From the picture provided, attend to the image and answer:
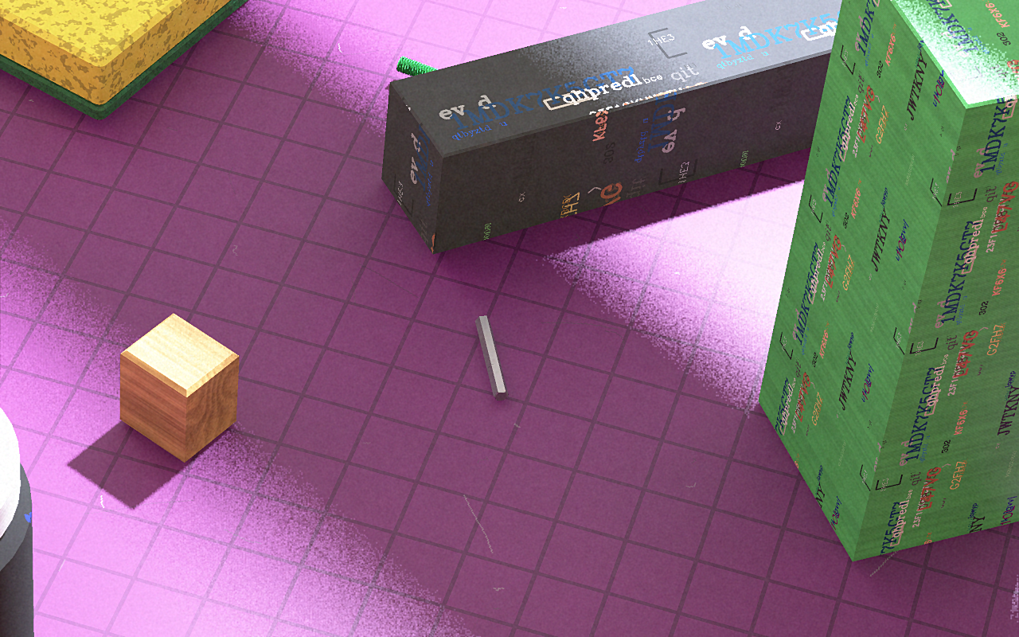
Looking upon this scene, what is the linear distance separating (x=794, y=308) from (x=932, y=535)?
84mm

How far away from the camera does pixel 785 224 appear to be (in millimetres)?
1140

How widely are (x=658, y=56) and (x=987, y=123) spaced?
238 mm

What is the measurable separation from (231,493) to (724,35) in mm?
248

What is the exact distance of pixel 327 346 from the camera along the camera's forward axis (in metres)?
1.077

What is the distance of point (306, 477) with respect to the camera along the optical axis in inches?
40.77

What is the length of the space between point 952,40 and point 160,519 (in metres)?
0.288

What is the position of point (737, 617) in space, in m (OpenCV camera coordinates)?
(0.070, 0.092, 1.011)

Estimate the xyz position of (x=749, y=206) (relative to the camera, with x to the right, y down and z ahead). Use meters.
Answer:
(0.083, -0.039, 1.145)

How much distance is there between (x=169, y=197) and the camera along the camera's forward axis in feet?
3.677

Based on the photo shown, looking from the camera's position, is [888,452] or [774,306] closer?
[888,452]

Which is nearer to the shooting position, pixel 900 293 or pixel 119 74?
pixel 900 293

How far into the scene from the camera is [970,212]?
931mm

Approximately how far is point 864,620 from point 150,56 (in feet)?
1.081

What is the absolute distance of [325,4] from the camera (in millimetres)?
1201

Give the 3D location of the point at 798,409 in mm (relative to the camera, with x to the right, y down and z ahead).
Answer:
(92, 29, 1047)

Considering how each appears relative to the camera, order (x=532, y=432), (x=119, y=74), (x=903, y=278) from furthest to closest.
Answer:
(x=119, y=74) → (x=532, y=432) → (x=903, y=278)

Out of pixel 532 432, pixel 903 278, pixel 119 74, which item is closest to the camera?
pixel 903 278

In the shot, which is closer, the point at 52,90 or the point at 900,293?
the point at 900,293

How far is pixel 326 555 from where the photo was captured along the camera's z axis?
3.325 feet

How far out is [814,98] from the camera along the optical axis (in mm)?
1151

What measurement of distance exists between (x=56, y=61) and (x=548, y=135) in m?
0.177

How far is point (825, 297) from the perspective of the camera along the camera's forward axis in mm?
1010
